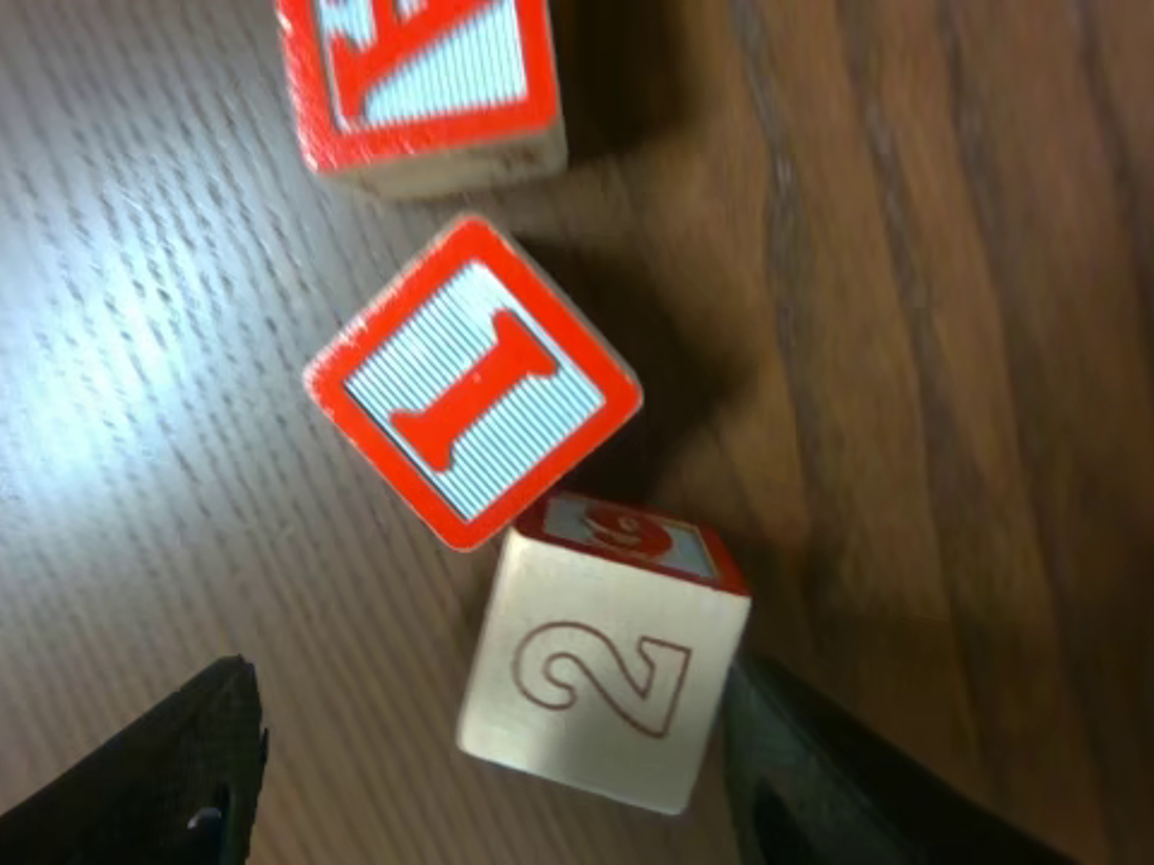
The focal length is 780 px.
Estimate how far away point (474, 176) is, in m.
0.10
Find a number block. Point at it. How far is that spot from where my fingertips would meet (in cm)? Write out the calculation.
Where the fingertips would meet: at (479, 715), depth ≈ 9.5 cm
Number block: at (421, 75), depth ≈ 8.7 cm
Forward = object depth - fingertip depth = 8.7 - 9.5 = -0.8 cm
Right of the fingertips ≈ -0.6 cm
Down from the fingertips ≈ -7.4 cm
Straight-line distance = √(forward² + right² + down²) = √((-0.8)² + (-0.6)² + (-7.4)²) = 7.5 cm
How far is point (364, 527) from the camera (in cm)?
12.8
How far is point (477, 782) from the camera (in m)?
0.13
